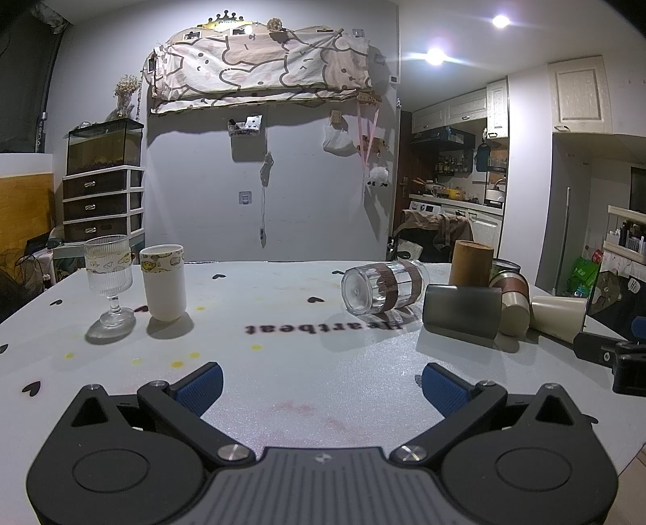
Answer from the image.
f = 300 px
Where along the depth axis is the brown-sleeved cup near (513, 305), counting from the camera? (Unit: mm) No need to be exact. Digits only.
375

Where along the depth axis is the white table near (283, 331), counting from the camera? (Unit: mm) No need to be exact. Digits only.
389

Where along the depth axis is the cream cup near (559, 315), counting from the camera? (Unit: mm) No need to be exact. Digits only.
356

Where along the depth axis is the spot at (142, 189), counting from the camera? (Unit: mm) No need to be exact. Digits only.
1047

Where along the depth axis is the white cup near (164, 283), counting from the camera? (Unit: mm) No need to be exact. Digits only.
360

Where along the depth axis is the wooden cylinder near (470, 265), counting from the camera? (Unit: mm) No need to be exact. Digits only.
424

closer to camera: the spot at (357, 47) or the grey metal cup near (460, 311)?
grey metal cup near (460, 311)

